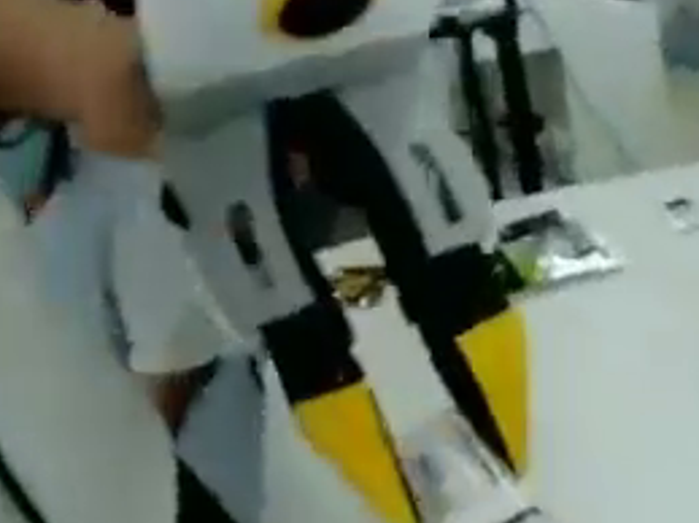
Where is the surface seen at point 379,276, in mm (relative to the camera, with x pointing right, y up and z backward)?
(25, -12, -468)

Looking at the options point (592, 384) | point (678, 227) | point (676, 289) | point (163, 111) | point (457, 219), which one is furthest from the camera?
point (678, 227)

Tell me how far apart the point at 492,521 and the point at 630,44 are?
200.7 cm

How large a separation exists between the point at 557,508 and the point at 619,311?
161 millimetres

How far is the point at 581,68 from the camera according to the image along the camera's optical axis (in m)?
1.756

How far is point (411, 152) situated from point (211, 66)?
0.065m

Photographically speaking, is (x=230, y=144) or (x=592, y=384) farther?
(x=592, y=384)

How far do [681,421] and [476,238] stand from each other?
18.7 cm

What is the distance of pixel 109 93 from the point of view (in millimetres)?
162

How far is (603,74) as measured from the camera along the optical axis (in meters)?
1.765

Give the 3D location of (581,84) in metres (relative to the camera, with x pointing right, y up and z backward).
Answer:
(0.756, 0.642, -1.785)

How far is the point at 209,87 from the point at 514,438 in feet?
0.402

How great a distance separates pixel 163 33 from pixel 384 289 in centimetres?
34.7

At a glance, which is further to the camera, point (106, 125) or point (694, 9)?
point (694, 9)

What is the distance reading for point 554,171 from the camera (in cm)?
204.1

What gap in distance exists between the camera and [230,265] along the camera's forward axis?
0.143 meters

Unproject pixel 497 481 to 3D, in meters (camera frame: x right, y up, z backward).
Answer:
(0.037, -0.057, -0.135)

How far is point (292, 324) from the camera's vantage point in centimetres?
14.2

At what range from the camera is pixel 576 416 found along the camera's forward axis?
0.914 feet

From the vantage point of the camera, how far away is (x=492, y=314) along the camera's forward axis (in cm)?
15.3

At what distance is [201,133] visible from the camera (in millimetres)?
148

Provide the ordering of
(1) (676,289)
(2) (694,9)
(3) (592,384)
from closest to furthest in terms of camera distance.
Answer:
(3) (592,384), (1) (676,289), (2) (694,9)
